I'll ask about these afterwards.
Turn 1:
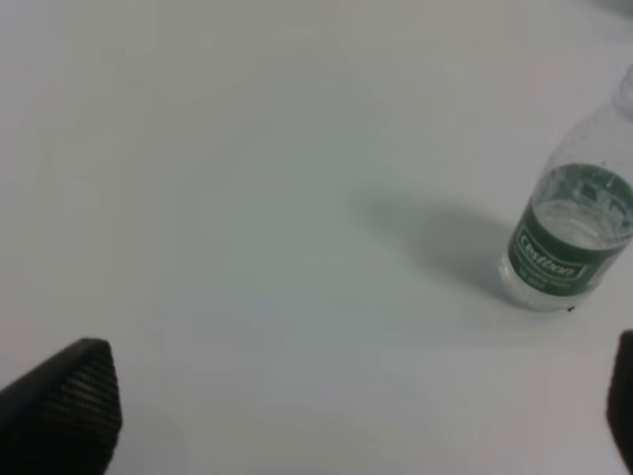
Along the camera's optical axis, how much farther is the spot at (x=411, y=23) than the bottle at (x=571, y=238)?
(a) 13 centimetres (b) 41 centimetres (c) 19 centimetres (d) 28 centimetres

d

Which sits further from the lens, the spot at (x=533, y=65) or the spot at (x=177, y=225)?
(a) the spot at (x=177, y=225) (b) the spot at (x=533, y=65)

b

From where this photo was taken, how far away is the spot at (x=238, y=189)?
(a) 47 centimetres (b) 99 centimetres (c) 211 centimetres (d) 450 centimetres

a

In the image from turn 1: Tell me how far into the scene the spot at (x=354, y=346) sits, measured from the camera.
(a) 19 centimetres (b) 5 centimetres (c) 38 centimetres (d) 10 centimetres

c

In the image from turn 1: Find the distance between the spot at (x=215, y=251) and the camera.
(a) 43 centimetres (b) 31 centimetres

a

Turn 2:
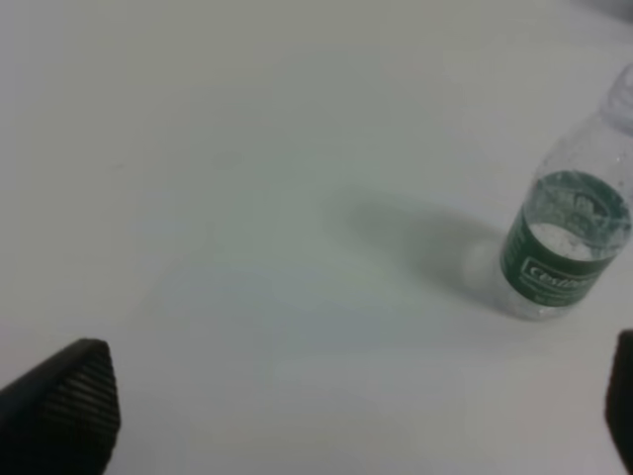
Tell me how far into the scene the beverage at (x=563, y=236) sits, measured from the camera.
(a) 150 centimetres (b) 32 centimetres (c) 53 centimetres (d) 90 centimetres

b

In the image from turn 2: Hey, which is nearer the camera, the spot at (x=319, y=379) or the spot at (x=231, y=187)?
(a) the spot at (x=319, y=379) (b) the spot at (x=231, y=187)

a

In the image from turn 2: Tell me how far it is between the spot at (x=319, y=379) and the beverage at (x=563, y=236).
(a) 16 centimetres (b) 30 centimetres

a

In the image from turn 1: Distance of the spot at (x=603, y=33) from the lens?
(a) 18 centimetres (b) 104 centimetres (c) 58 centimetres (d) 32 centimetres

c

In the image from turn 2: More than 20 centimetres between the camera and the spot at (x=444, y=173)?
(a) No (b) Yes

b

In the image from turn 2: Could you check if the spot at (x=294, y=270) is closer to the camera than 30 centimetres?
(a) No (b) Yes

a

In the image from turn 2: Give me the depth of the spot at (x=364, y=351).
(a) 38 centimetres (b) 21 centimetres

a

